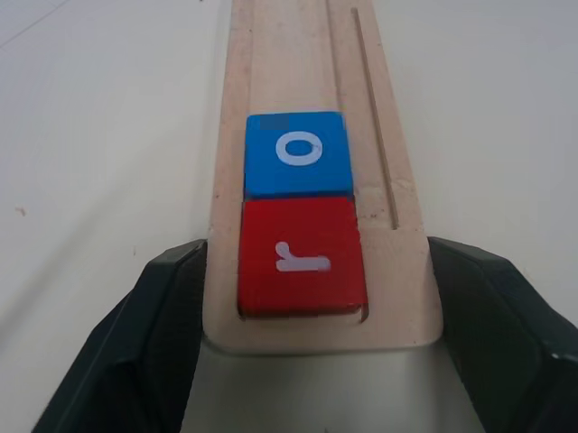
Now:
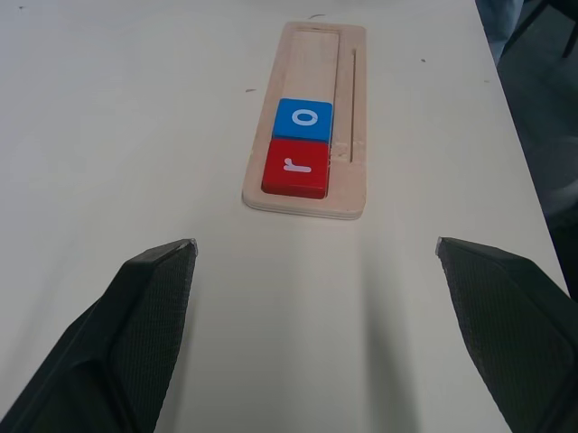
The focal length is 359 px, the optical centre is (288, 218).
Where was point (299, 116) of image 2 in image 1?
moved
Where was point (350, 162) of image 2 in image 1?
moved
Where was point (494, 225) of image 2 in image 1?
out of view
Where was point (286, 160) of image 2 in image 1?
moved
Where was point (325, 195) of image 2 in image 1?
moved
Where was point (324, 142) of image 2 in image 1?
moved
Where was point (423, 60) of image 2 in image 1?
out of view
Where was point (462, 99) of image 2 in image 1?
out of view
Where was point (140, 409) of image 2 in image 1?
on the gripper
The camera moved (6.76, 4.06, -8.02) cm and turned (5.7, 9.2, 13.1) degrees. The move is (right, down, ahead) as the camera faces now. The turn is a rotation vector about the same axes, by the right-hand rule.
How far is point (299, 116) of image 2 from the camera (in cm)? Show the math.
Same point in image 1: it moved, so can't triangulate
Depth: about 19.6 cm
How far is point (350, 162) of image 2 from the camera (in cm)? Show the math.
Same point in image 1: it moved, so can't triangulate
Depth: about 18.4 cm
